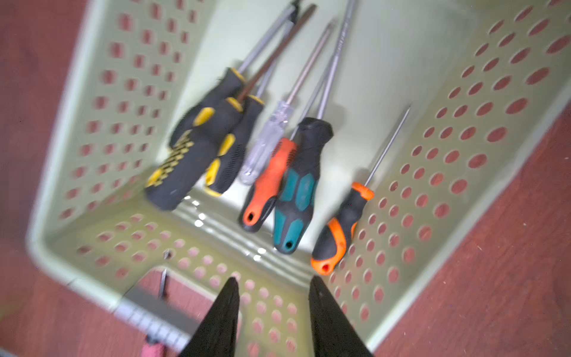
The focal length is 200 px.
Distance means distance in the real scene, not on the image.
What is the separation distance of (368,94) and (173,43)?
162 mm

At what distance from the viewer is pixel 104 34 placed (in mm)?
112

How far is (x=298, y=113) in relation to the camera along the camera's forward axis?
0.576 ft

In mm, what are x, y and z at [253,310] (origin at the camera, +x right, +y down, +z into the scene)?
(-21, 104, 166)

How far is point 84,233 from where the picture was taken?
14.8 cm

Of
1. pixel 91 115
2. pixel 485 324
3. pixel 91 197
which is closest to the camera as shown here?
pixel 91 115

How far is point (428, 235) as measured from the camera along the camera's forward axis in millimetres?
108

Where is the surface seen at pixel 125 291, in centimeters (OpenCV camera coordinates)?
(-10.0, 7.1, 13.1)

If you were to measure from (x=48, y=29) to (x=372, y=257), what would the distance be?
323 millimetres

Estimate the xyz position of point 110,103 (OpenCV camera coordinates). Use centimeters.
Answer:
(-11.2, -4.5, 13.4)

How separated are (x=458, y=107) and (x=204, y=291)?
219mm

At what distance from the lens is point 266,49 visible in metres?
0.168

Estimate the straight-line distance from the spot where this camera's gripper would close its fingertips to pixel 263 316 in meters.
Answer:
0.092

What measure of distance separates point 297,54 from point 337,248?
155 mm

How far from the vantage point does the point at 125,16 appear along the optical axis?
0.384ft

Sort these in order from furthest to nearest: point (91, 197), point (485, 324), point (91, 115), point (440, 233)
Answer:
point (485, 324) → point (91, 197) → point (91, 115) → point (440, 233)

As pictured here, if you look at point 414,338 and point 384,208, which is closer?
point 384,208

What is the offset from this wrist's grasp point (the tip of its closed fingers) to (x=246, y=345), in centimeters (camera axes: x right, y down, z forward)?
(-2.3, 6.0, 4.5)

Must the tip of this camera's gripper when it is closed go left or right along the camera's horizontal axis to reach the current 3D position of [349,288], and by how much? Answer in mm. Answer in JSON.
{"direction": "right", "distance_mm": 52}

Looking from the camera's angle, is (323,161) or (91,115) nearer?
(91,115)

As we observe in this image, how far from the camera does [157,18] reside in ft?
0.443

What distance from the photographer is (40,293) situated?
22.7cm

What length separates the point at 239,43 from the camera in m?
0.168

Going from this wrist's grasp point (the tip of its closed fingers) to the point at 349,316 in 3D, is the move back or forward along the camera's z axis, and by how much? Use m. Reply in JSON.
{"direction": "forward", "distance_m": 0.037}

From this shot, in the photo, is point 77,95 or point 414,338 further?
point 414,338

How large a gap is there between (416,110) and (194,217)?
22.1 cm
